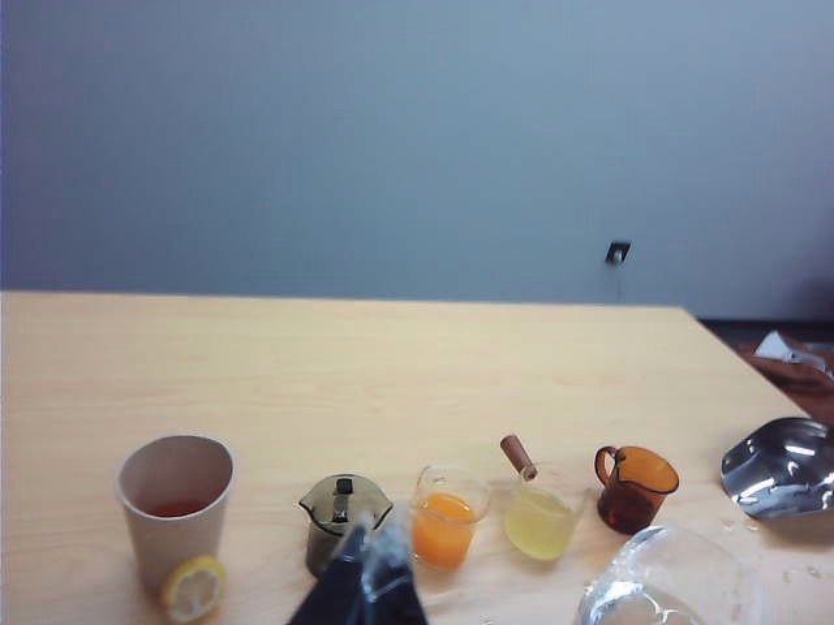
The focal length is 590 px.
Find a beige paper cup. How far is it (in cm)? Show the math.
Position in the image: (175, 481)
Edges: (164, 436), (196, 555)
Size in the image = sqrt((196 - 164)^2 + (555 - 436)^2) = 123 px
Physical size ≈ 8.3 cm
Depth = focal length * physical size / size in the image = 590 * 8.3 / 123 = 39.8 cm
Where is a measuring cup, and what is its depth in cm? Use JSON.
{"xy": [641, 478], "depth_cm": 54.0}
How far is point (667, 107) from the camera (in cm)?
199.3
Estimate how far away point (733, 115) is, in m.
2.081
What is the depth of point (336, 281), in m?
1.984
